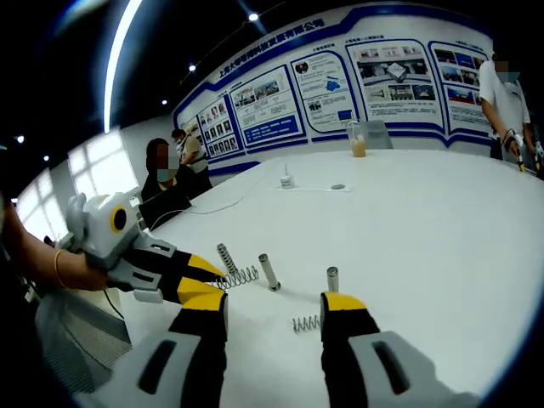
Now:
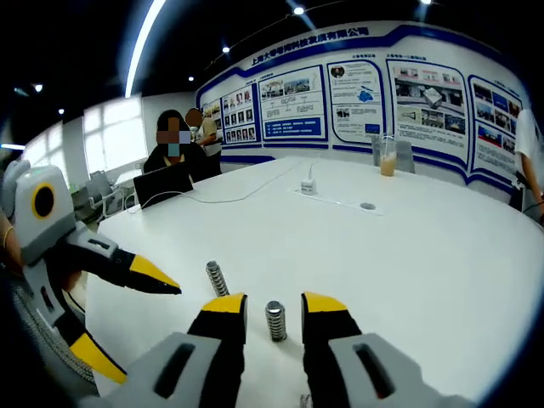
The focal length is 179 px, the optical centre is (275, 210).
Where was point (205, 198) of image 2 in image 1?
[203, 210]
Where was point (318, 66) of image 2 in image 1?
[282, 66]
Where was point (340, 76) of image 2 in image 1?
[305, 72]
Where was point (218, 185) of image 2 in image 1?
[212, 197]
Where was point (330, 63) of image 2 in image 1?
[293, 61]
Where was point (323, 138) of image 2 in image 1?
[301, 134]
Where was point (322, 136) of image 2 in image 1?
[300, 132]
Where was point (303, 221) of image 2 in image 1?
[284, 210]
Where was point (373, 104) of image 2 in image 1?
[341, 91]
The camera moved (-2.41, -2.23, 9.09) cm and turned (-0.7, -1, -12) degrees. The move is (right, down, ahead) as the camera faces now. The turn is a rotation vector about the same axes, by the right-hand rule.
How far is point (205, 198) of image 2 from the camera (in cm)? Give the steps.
Same point in image 1: (203, 210)
Lens distortion: small
Without the rotation = (203, 210) rotated by (0.7, 1, 12) degrees = (208, 193)
Shift in y = 193 - 198 = -5 px, too small to triangulate
Depth ≈ 54.3 cm
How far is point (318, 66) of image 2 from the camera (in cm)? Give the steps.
Same point in image 1: (282, 66)
Lens distortion: too large to triangulate
Depth ≈ 171.1 cm
